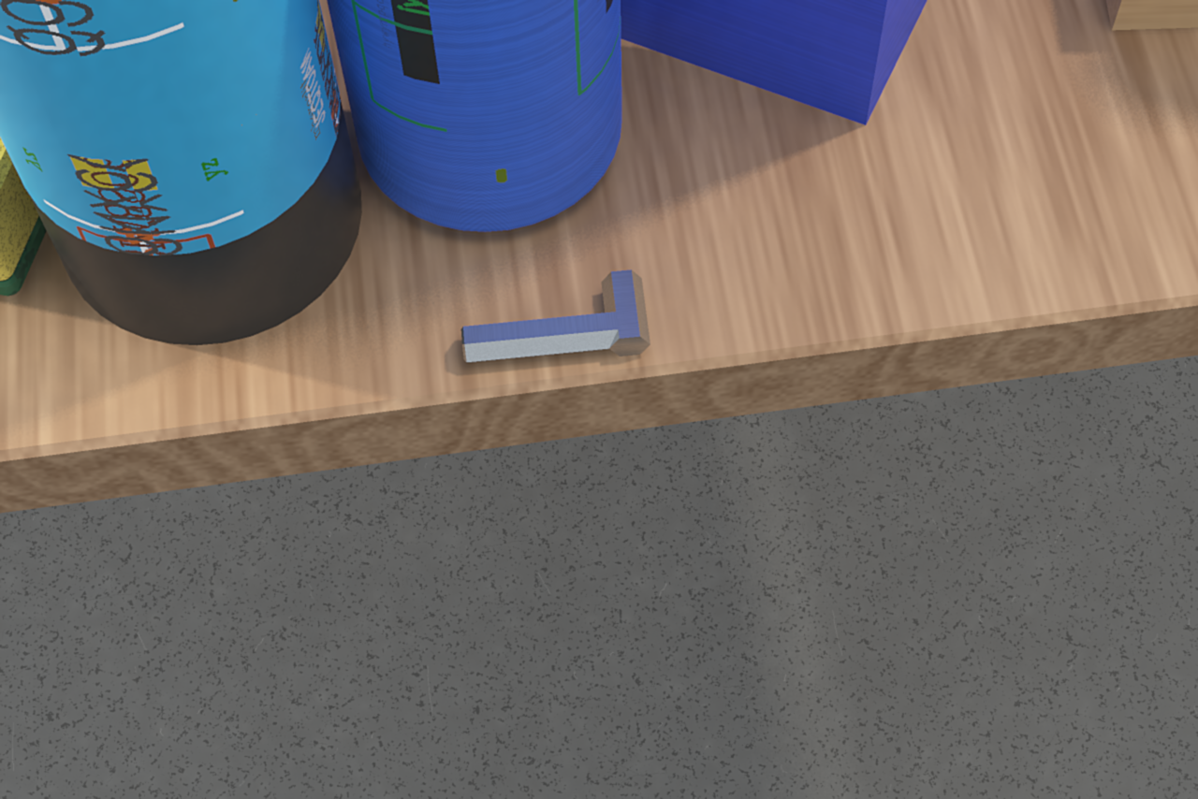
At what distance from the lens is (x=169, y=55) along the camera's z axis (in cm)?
37.2

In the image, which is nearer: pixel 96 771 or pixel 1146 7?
pixel 1146 7

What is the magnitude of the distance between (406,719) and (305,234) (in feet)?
2.552

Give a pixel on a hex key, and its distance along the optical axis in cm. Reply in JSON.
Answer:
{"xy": [570, 331], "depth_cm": 45.3}

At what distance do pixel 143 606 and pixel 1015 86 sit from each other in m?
0.858

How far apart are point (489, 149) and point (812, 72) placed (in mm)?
93

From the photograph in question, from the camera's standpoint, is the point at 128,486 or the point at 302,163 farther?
the point at 128,486

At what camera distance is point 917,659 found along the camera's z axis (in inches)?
47.17

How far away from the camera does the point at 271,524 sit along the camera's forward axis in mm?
1251

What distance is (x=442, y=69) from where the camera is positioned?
0.415m

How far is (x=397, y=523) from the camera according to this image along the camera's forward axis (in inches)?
49.20

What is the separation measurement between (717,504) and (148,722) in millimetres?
386

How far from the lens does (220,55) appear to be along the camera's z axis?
380mm

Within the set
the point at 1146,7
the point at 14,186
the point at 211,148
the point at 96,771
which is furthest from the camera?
the point at 96,771

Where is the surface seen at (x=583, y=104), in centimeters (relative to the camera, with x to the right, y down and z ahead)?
(-0.4, -6.8, 44.4)

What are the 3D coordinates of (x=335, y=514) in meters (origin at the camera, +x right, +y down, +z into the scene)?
(-0.173, 0.075, 1.254)

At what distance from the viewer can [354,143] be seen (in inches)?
19.33

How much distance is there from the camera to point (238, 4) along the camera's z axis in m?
0.374
